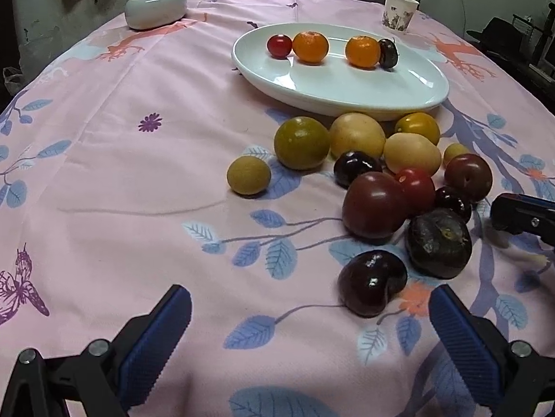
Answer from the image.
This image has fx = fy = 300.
Operator: After spinning the image half a turn, is the paper cup located at (398, 8) on the right-hand side?
Robot: No
Operator: Would a photo of the dark cherry-like fruit located at (370, 281) taken from the same distance as one of the paper cup located at (398, 8) show it larger?
Robot: No
Operator: Suppose the length of the dark cherry-like fruit located at (370, 281) minus the length of the paper cup located at (398, 8) came out above zero. Must something have gone wrong?
Robot: Yes
Operator: Is more or less of the white lidded bowl located at (157, 6) found on the photo's right half than on its left half?
Robot: Less
Operator: If the dark cherry-like fruit located at (370, 281) gets picked up only if it is not farther from the camera than the paper cup located at (398, 8), does the dark cherry-like fruit located at (370, 281) get picked up?
Robot: Yes
